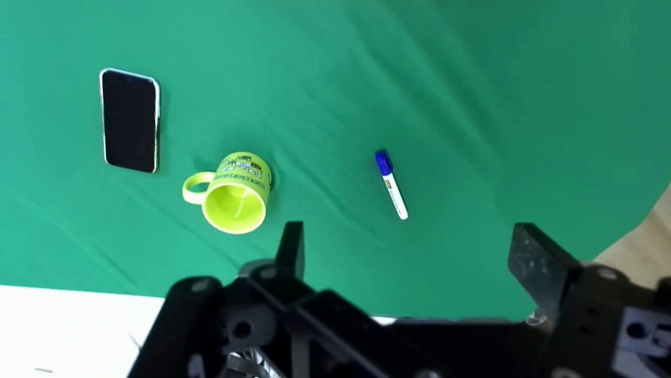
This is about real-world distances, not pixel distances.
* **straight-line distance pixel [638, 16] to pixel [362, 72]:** 37.5 cm.
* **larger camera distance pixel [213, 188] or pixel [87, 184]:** Pixel [87, 184].
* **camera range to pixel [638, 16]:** 51.5 cm.
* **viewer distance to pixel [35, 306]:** 74.8 cm.
